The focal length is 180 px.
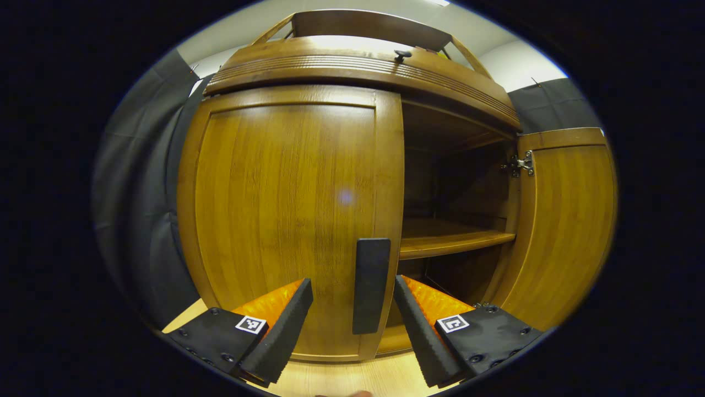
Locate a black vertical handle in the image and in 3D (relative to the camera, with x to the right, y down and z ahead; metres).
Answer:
(370, 285), at (0.019, 0.091, 0.149)

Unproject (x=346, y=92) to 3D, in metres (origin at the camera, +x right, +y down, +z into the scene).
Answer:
(-0.006, -0.141, 0.166)

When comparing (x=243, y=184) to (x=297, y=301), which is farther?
(x=243, y=184)

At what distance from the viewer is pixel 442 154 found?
488 millimetres

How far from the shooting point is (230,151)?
15.3 cm

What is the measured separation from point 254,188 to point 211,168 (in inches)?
2.57

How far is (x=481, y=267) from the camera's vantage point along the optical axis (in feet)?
1.009

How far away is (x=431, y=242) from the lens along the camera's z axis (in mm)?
228

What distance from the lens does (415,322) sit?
2.93 inches

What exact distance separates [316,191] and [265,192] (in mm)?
53

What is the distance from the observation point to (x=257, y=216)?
0.163m

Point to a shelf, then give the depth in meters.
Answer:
(451, 240), 0.237 meters

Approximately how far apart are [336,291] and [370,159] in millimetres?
172

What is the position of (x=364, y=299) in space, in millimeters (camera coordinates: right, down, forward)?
(13, 111, 149)

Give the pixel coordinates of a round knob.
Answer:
(402, 54)

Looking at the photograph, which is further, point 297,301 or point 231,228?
point 231,228

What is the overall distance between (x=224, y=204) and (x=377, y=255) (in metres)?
0.168

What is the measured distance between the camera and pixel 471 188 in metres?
0.374

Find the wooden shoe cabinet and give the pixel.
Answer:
(352,60)

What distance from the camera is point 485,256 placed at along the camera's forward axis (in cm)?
30.2
